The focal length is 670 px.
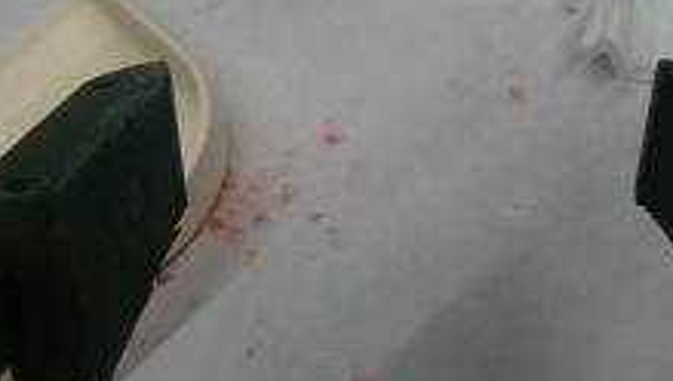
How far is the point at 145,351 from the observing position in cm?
15.0

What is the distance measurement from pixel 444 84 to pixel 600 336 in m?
0.070

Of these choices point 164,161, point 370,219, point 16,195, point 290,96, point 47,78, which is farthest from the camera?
point 47,78

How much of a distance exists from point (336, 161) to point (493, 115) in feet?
0.128

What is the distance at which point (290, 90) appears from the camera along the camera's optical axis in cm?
17.4

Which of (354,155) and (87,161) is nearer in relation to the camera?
(87,161)

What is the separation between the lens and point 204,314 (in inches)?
5.92

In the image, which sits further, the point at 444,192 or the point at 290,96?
the point at 290,96

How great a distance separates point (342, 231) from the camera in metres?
0.152

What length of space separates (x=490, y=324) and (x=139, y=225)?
0.073 m

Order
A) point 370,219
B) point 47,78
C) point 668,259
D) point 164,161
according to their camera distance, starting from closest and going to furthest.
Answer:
point 164,161, point 668,259, point 370,219, point 47,78

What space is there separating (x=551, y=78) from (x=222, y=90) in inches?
3.36

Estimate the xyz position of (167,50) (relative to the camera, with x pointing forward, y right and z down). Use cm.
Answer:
(16.8, -4.2, -3.5)

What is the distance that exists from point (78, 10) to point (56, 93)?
0.027m

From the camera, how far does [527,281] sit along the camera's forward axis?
13.6 centimetres

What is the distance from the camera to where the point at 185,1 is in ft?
0.656

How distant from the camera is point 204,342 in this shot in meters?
0.147

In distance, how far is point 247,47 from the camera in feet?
0.607

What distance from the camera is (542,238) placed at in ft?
0.458

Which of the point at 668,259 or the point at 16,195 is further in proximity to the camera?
the point at 668,259

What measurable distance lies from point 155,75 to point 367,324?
0.220 feet

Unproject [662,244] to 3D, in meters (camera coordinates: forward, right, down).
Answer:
(0.133, 0.066, 0.011)

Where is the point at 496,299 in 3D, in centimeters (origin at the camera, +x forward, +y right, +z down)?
(13.6, 3.3, 2.2)
